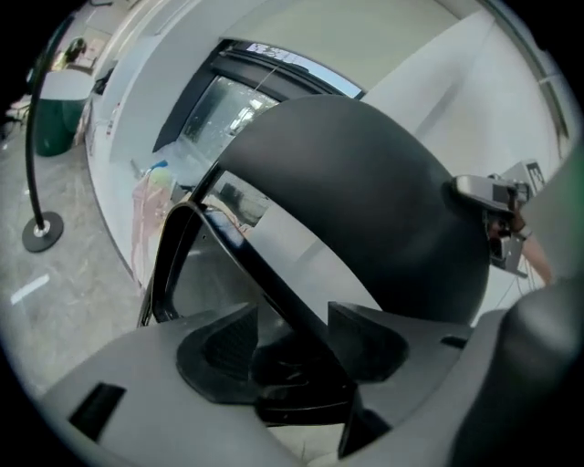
The camera sees the spot at pixel x=318, y=204 at a depth of 0.156 m.
The camera is separated from the spot at pixel x=337, y=233 by 0.154 m.
The camera sees the spot at pixel x=331, y=204 at a depth of 0.152 m.
Given the spot at pixel x=344, y=223 and the spot at pixel x=340, y=264, the farther one from the lens is the spot at pixel x=340, y=264.
The spot at pixel x=275, y=207 is at a depth of 0.238 m.
The spot at pixel x=336, y=264 has a depth from the camera of 0.246 m.
